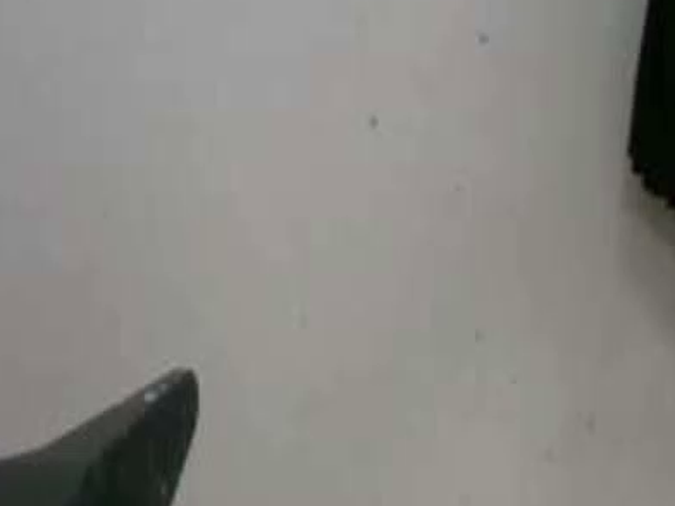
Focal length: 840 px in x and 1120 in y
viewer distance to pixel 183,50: 0.526 m
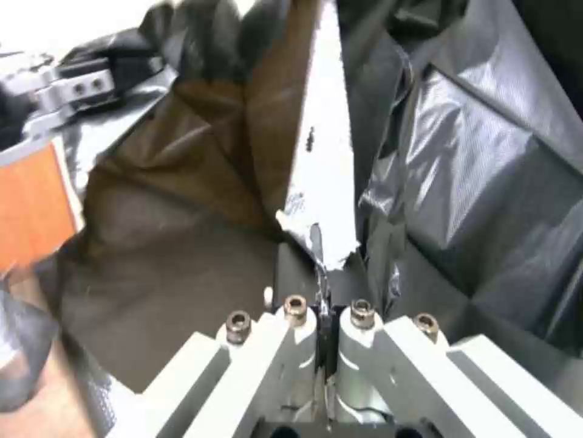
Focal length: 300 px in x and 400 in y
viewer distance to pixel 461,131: 0.273 m
